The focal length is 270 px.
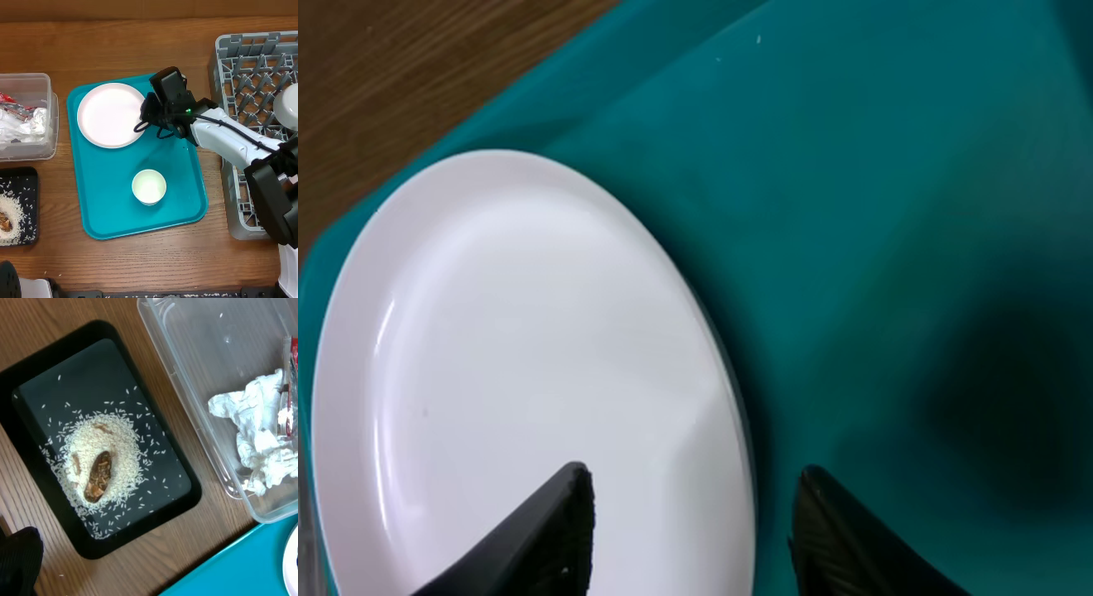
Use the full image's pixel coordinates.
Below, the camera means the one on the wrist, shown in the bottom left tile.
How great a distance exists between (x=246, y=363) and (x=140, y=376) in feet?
0.496

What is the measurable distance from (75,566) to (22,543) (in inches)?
13.93

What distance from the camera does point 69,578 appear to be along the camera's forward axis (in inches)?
15.91

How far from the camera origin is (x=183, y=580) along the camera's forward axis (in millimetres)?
392

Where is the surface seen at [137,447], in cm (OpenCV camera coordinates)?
(-1.5, 0.1, 38.3)

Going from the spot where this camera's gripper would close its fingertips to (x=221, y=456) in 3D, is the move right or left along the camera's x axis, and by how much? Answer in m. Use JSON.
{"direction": "right", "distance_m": 0.094}

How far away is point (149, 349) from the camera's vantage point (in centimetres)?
37.4

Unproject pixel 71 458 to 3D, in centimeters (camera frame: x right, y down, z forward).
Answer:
(-10.7, 1.7, 38.5)

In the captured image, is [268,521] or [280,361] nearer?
[268,521]

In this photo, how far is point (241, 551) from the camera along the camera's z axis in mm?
387

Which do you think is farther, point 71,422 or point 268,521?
point 71,422

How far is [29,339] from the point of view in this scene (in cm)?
38.0

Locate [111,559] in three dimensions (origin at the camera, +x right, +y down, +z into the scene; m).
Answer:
(-0.054, 0.166, 0.400)

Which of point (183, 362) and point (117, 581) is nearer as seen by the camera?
point (183, 362)

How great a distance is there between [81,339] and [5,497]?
246mm

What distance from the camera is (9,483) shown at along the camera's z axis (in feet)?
1.301

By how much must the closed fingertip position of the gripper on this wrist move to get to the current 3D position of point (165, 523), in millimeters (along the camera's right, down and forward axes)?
(18, 78, 297)

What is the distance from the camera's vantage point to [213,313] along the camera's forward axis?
14.43 inches

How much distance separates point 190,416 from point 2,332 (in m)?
0.283

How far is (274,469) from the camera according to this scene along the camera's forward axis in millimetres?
317

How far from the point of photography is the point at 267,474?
321 mm

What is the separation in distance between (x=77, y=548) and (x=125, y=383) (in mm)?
234

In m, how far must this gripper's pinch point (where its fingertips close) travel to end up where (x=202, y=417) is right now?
0.286

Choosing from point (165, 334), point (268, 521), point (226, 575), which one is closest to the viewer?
point (268, 521)

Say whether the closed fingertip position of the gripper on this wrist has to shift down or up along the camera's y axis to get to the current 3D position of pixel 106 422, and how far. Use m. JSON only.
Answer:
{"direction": "up", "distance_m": 0.068}

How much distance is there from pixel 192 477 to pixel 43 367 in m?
0.255

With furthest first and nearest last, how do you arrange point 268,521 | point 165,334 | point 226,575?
point 226,575 > point 165,334 > point 268,521
